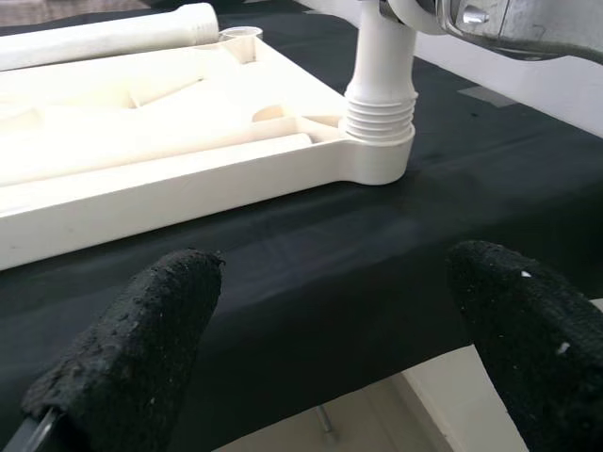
Of the two, the spot at 476,155 and the spot at 361,325, which is closest to the camera?
Looks like the spot at 361,325.
Of the two, the spot at 379,183 and the spot at 138,98, which is closest to the camera?
Looks like the spot at 379,183.
Of the two, the spot at 249,192 and the spot at 543,135, which is closest to the camera?
Looks like the spot at 249,192.
The spot at 351,284 — depth?
21.8 centimetres from the camera.
How far is the spot at 476,155 to the spot at 361,325?
roughly 17.7 centimetres
